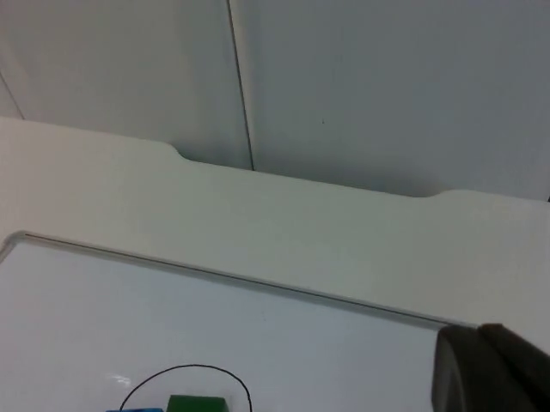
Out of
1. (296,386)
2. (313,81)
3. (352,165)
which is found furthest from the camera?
(352,165)

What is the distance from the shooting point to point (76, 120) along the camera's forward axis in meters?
0.827

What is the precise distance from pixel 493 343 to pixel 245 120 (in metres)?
0.648

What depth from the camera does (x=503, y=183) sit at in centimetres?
67.5

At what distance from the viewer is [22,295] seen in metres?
0.611

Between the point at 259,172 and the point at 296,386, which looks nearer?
the point at 296,386

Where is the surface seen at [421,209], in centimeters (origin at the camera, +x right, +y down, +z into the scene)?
(18.8, -1.5, 67.1)

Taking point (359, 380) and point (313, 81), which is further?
point (313, 81)

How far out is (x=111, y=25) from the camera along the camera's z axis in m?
0.672

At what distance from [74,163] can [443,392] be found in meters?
0.753

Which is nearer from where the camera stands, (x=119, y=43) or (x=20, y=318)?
(x=20, y=318)

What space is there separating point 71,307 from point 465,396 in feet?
1.869

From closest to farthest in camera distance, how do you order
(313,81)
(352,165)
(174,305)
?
(174,305) → (313,81) → (352,165)

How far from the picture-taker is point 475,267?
1.969ft

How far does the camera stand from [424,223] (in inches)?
25.70

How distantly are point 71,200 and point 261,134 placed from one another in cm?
27.7

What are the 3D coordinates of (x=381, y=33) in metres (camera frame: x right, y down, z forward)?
(0.115, -0.202, 0.566)

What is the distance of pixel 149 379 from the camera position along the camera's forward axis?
20.76 inches

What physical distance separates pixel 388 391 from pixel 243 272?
0.211m

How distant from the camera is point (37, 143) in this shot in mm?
818

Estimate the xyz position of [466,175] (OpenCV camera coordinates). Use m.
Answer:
(0.249, -0.059, 0.683)

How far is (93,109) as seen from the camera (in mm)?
798

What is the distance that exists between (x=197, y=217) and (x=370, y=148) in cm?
24.7
